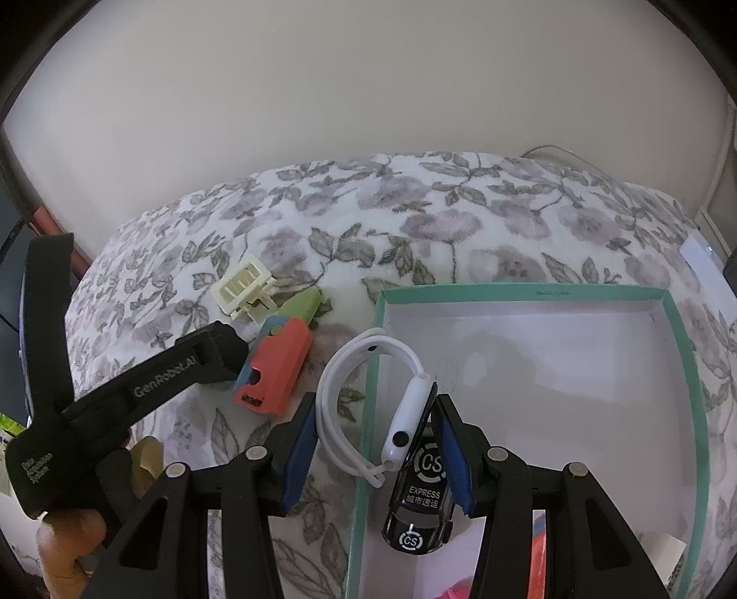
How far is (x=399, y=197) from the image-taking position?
0.885ft

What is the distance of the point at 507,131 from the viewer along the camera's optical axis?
0.28m

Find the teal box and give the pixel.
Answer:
(687, 369)

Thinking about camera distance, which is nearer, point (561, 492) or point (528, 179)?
point (561, 492)

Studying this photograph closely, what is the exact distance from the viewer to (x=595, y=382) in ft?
0.46

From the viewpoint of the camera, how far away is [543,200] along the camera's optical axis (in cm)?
23.5

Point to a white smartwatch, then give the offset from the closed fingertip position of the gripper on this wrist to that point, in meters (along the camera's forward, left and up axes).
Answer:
(408, 422), offset (-0.019, -0.013, -0.003)

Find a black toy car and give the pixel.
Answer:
(422, 502)

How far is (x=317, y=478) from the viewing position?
0.15 m

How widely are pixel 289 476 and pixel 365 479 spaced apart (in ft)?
0.22

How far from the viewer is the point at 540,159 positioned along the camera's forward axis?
0.29 meters

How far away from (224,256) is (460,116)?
1.121ft

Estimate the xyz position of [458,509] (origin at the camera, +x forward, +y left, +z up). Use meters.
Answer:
(0.125, -0.046, -0.100)

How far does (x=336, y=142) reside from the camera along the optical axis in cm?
35.0

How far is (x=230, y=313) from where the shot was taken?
0.684ft

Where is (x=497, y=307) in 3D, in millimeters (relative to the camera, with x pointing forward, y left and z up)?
(175, -82, 12)

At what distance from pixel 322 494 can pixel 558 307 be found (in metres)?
0.20

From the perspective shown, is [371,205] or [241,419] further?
[371,205]

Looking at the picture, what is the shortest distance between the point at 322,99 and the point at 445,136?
17.7cm
